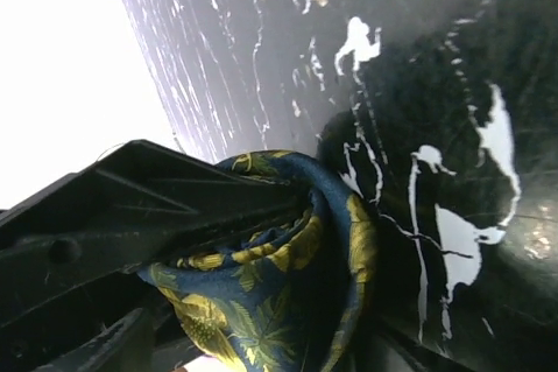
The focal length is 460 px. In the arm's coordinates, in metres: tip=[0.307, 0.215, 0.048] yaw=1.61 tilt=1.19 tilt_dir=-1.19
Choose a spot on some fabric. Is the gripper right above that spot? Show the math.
Fabric: at (270, 303)
Spot straight below the gripper: (253, 315)
Error right in the picture ≈ 0.005 m
Error up in the picture ≈ 0.024 m
Picture right, in the arm's axes = (cos(yaw), sin(yaw)) = (cos(1.61), sin(1.61)) = (-0.039, 0.999)
Picture up, in the arm's axes = (-sin(yaw), cos(yaw)) = (-0.999, -0.039)
Move = error right · picture right + error up · picture up = 0.005 · (-0.039, 0.999) + 0.024 · (-0.999, -0.039) = (-0.024, 0.004) m
Goal = tip + move = (0.307, 0.215) + (-0.024, 0.004) = (0.283, 0.219) m
Length of the move = √((-0.024)² + 0.004²) = 0.024 m
Lined up (within 0.02 m)? 0.024 ≥ 0.02, so no
